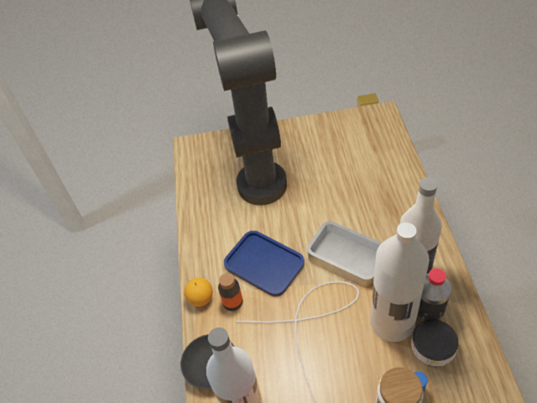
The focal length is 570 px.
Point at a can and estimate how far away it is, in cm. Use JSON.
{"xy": [435, 342], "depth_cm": 108.0}
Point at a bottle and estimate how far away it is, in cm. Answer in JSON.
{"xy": [434, 295], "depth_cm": 106.6}
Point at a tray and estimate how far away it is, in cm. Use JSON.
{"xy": [344, 253], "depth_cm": 126.4}
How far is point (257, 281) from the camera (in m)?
1.24
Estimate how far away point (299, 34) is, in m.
3.35
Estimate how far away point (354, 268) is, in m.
1.24
